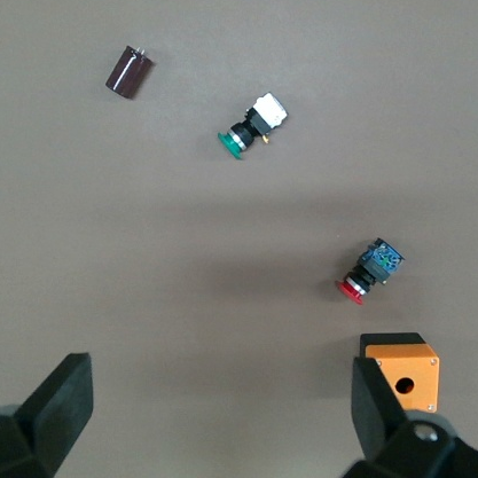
[request] depth from camera for the maroon cylinder
[reply] 48.8 cm.
[request] What two moves in the plane perpendicular to the gripper's axis would put the TCP in line with the maroon cylinder?
[reply] Left: 12.0 cm, up: 17.4 cm.
